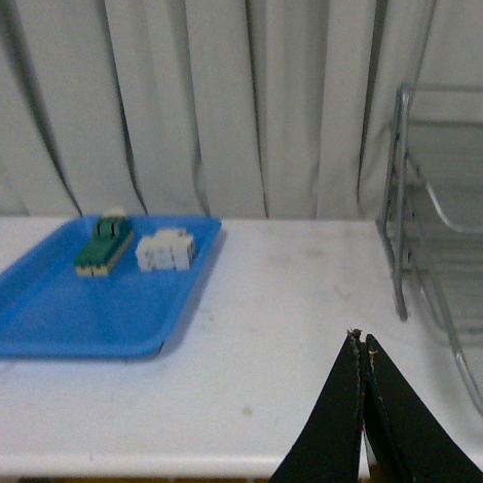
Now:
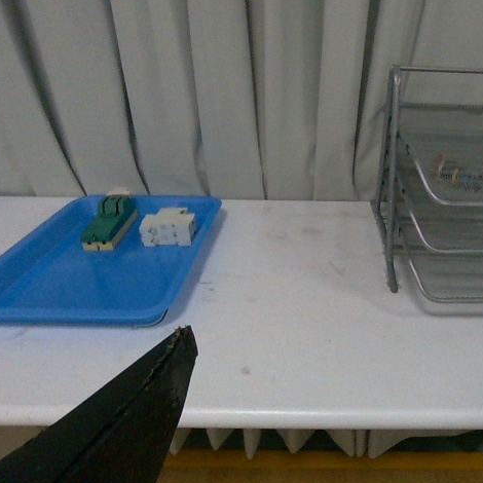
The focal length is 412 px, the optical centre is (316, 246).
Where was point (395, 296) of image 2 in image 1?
[404, 325]
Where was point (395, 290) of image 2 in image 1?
[404, 318]
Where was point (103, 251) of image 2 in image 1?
[97, 276]
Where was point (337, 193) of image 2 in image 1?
[341, 213]
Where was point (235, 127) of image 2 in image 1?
[236, 146]
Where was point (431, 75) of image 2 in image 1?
[438, 92]
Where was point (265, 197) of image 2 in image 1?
[267, 217]
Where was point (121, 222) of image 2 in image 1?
[117, 245]
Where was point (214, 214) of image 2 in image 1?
[213, 235]
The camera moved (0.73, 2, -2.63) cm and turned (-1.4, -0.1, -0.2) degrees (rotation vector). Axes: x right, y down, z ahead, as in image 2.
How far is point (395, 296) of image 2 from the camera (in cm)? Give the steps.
In image 1: (404, 325)
Lens distortion: small
Corrected for the turn = (404, 325) rotated by (1.4, 0.1, 0.2) degrees = (404, 315)
Disparity in y = 315 - 296 = 19 px
Pixels from centre = 315 - 246 = 69 px
Depth = (focal length * move down - pixels from centre * move ahead) / disparity = (412 * 2 - 69 * (-2.63)) / 19 = (824 - (-181.47)) / 19 = 1005.47 / 19 = 52.9 cm
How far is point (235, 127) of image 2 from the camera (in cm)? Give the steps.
In image 1: (236, 146)
Lens distortion: small
Corrected for the turn = (236, 146) rotated by (1.4, 0.1, 0.2) degrees = (237, 135)
Disparity in y = 135 - 127 = 8 px, too small to triangulate
Estimated depth ≈ 66.6 cm
